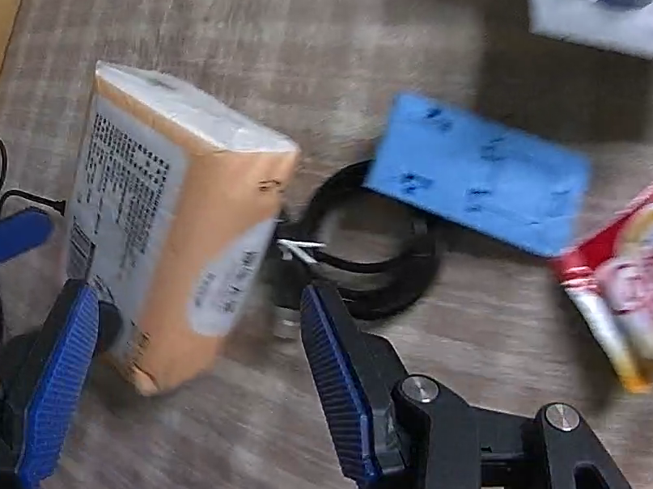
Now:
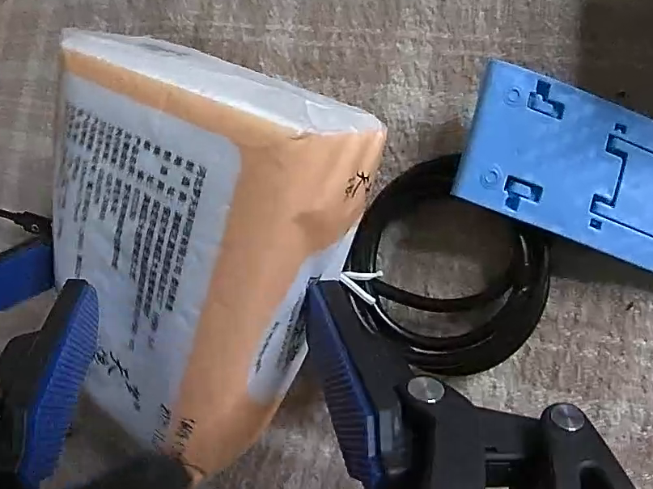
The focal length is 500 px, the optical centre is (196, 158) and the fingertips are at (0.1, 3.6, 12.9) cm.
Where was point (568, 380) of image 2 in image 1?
[463, 332]
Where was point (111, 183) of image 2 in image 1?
[120, 168]
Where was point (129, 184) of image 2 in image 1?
[129, 170]
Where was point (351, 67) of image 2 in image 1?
[311, 97]
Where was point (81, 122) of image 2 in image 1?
[104, 127]
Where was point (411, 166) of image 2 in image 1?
[342, 168]
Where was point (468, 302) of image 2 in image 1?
[381, 266]
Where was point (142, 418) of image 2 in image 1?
[121, 332]
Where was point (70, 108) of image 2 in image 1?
[99, 118]
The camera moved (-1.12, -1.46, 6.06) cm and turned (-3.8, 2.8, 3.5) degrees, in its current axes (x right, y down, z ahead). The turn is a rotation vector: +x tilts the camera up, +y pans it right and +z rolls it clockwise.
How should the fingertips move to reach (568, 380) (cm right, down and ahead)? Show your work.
Same point in image 1: (463, 332)
Lens distortion: too large to triangulate
Depth ~ 9.7 cm
Right of the camera ~ 10.1 cm
Down from the camera ~ 6.0 cm
Offset = (right, down, depth) - fingertips = (10.1, 6.0, 9.7) - (0.1, 3.6, 12.9) = (10.0, 2.4, -3.2) cm
Between the fingers? no
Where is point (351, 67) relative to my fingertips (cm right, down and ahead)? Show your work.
Same point in image 1: (311, 97)
Lens distortion: small
Corrected for the turn = (311, 97) rotated by (3.8, -2.8, -3.5) degrees = (282, 58)
Shift in x = 282 - 351 = -69 px
Pixels from centre = 282 - 196 = 86 px
Depth = (focal length * move right - pixels from centre * move ahead) / shift = (500 * (-1.12) - 86 * 6.06) / (-69) = (-560 - 521.16) / (-69) = -1081.16 / (-69) = 15.7 cm
Right of the camera ~ 5.1 cm
Down from the camera ~ -3.0 cm
Offset = (right, down, depth) - fingertips = (5.1, -3.0, 15.7) - (0.1, 3.6, 12.9) = (5.0, -6.6, 2.8) cm
Between the fingers? no
